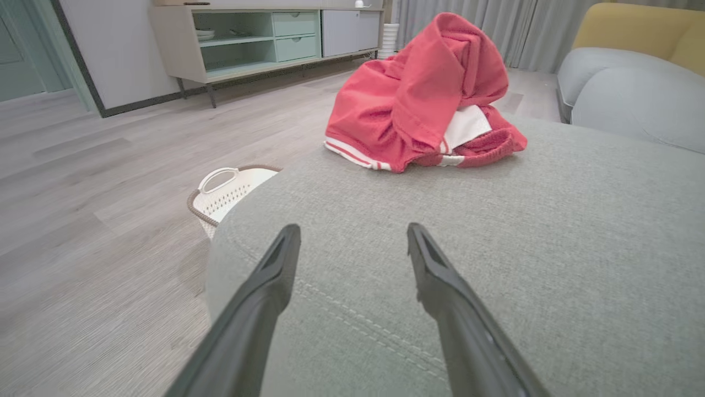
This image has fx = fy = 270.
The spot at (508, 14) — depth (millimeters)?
I'd say 2838 mm.
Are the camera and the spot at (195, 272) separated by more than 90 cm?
no
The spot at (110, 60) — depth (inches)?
Around 52.5 in.
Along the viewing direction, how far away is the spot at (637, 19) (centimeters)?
The spot at (637, 19) sits about 182.1 cm away.
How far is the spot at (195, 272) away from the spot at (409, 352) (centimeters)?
I'd say 62.7 cm.
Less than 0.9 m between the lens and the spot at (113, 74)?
no
